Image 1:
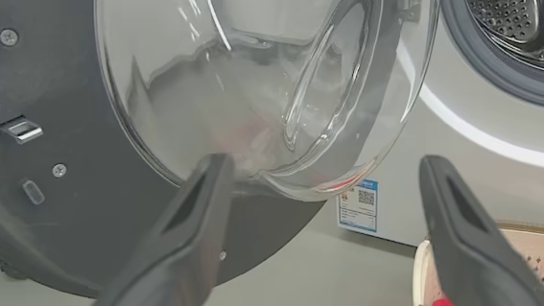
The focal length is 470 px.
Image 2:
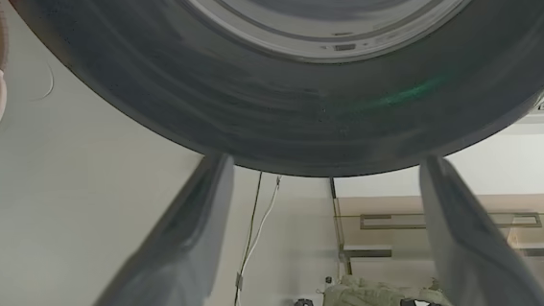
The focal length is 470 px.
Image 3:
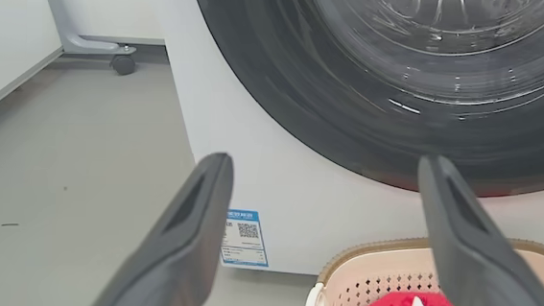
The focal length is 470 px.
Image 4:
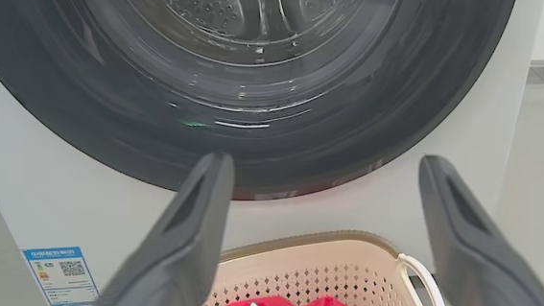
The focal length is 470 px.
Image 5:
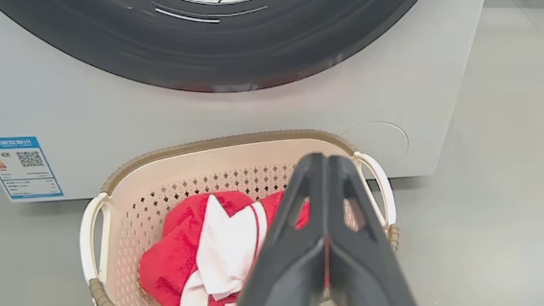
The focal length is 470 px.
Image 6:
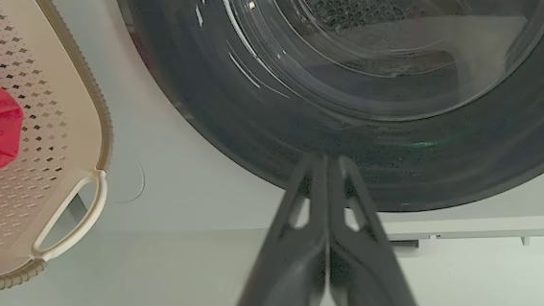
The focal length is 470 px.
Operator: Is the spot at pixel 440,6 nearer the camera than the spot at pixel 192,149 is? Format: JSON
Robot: {"value": true}
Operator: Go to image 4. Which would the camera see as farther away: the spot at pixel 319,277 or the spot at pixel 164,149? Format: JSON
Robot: {"value": "spot at pixel 319,277"}
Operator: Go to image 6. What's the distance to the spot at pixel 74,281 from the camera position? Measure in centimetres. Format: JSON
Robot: {"value_cm": 66.6}
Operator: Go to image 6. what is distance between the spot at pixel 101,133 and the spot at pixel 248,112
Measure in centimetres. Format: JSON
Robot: {"value_cm": 16.0}
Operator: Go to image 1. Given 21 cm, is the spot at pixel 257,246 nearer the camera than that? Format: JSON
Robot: {"value": false}
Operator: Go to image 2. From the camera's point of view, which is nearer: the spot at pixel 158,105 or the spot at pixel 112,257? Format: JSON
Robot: {"value": "spot at pixel 158,105"}
